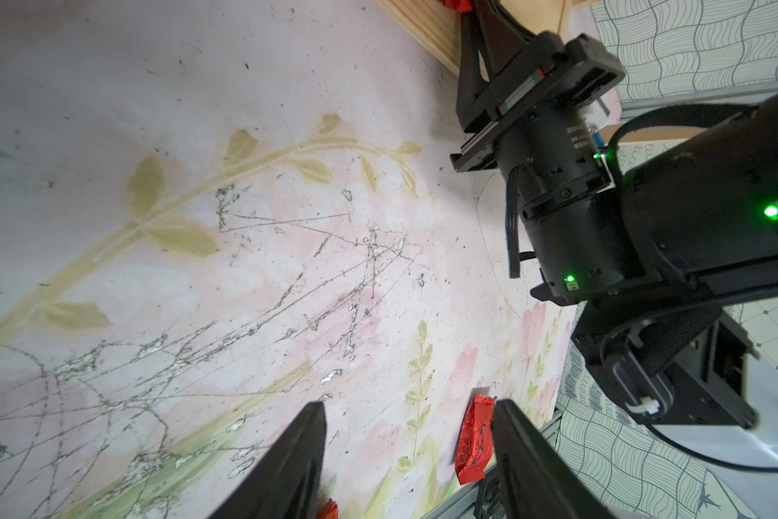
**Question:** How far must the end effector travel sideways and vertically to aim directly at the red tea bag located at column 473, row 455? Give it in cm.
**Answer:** 8.1 to the right / 29.0 down

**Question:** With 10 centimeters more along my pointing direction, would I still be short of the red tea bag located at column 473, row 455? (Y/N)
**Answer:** Y

